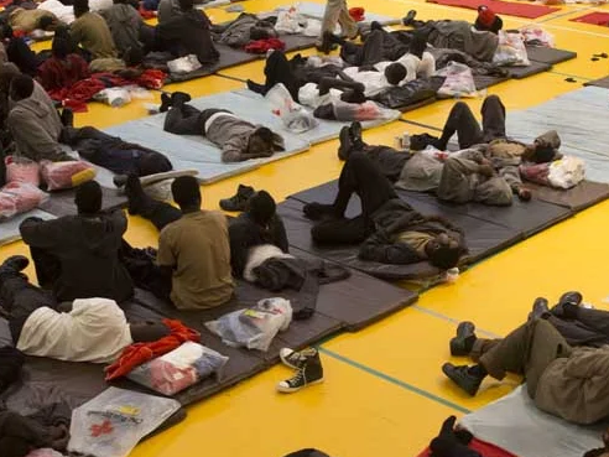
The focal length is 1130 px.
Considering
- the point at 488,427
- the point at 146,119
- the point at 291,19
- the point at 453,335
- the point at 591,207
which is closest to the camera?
the point at 488,427

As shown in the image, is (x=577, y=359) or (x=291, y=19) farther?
(x=291, y=19)

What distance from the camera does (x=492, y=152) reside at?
1221 cm

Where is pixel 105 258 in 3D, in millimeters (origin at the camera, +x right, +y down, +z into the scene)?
(-1630, 246, 9278)

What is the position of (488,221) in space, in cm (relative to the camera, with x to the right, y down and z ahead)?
(179, -7, 1097)

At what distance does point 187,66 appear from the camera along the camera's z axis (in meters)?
16.2

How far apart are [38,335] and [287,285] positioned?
215 centimetres

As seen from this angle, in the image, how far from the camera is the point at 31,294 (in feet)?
30.6

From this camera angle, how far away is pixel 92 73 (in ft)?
52.1

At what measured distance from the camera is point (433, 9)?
19.9 m

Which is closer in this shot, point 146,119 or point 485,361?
point 485,361

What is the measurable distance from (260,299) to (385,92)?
231 inches

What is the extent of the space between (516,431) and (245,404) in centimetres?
197

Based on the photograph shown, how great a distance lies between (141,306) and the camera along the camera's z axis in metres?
9.44

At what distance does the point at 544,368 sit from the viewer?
7.92 m

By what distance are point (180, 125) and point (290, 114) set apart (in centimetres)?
134

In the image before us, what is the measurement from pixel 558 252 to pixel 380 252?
67.9 inches

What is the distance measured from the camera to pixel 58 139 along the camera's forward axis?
42.9 feet

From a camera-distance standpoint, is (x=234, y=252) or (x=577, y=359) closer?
(x=577, y=359)

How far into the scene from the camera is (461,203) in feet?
37.1

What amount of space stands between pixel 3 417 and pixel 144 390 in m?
1.16

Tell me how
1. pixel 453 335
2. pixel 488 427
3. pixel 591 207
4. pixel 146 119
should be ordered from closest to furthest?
1. pixel 488 427
2. pixel 453 335
3. pixel 591 207
4. pixel 146 119

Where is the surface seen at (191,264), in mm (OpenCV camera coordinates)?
(-927, 296, 9243)
